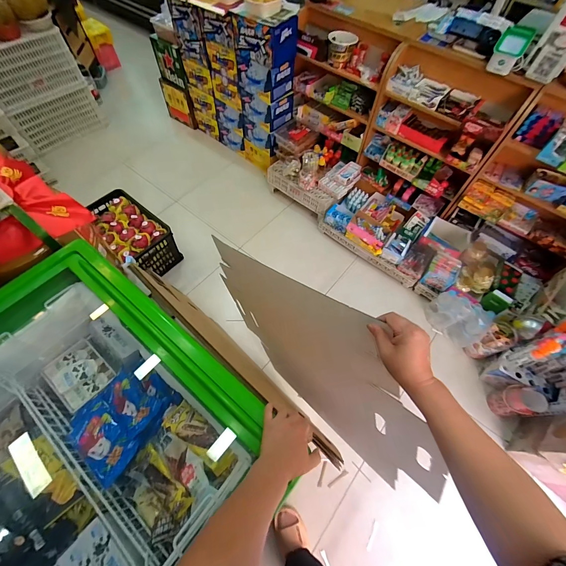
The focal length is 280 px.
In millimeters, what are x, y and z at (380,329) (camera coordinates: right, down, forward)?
(161, 76, 461)

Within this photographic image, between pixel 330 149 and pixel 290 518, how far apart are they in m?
1.921

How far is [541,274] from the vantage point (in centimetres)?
141.5

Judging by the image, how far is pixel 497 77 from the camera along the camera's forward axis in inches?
45.13

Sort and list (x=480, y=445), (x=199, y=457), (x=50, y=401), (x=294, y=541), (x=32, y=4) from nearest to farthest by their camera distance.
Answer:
1. (x=480, y=445)
2. (x=199, y=457)
3. (x=50, y=401)
4. (x=294, y=541)
5. (x=32, y=4)

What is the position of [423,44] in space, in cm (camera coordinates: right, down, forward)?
(62.7, -106.8, 125.7)

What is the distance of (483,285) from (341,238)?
2.521ft

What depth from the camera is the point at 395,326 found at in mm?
436

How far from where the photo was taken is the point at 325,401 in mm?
1005

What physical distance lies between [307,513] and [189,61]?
2.576 m

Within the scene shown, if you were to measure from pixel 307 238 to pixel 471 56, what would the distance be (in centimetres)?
117.8

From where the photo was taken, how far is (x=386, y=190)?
1724 millimetres

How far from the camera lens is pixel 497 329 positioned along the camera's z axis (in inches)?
50.54

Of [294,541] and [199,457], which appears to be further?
[294,541]

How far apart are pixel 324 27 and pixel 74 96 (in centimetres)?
182.9

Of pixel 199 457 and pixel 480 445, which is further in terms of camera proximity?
pixel 199 457

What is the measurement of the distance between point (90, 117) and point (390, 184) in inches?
91.30

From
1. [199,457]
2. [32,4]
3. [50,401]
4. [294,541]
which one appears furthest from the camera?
[32,4]

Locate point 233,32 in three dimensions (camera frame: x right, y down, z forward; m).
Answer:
(-0.265, -1.328, 1.485)

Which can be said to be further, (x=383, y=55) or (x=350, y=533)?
(x=383, y=55)

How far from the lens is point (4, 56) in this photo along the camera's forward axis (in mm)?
1691

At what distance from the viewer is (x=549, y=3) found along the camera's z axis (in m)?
1.615

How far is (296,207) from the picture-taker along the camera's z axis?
1920 millimetres
